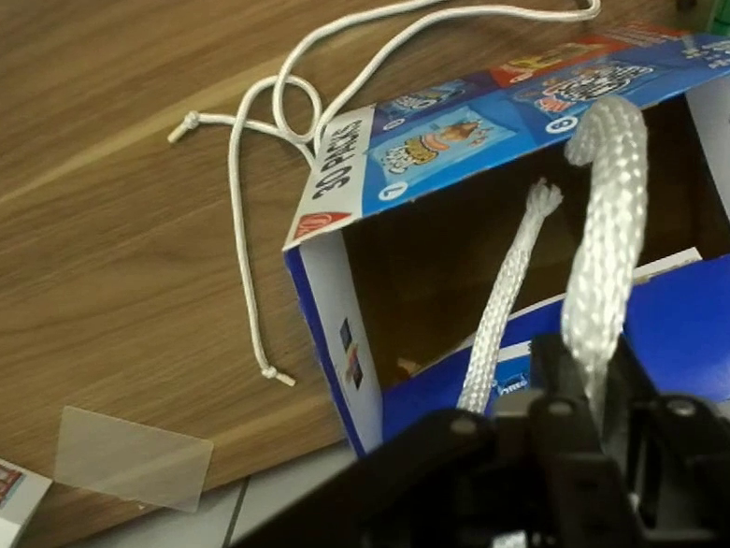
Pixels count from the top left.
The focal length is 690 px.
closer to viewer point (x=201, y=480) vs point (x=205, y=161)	point (x=205, y=161)
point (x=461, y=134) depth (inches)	13.6
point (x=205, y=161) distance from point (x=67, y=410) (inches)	11.1
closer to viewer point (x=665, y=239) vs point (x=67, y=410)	point (x=665, y=239)
